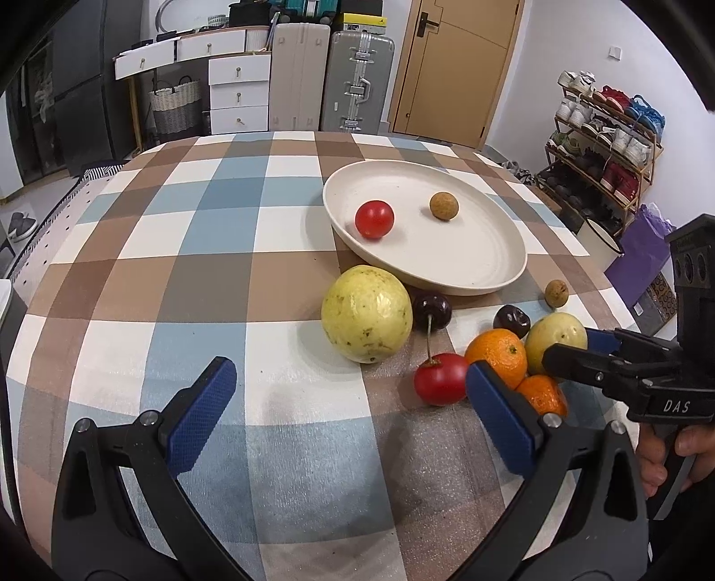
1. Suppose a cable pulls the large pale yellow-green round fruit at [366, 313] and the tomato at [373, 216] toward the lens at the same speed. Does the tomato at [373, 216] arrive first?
no
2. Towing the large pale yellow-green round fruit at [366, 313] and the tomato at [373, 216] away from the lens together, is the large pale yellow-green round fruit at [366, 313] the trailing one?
yes
